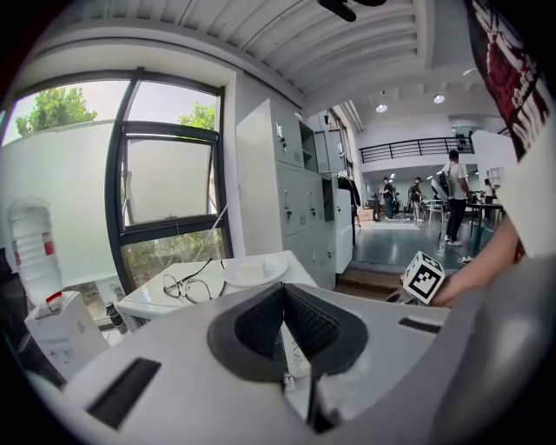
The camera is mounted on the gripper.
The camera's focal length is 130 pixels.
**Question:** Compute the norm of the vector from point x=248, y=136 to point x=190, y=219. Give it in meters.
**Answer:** 0.802 m

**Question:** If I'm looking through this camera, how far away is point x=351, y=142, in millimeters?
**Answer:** 4819 mm

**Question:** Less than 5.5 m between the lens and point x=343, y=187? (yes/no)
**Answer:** Yes

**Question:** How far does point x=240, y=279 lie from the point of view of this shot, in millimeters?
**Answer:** 244 mm

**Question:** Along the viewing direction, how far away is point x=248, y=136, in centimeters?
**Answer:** 83.8 cm

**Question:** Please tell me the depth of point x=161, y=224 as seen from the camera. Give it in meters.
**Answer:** 0.795 m

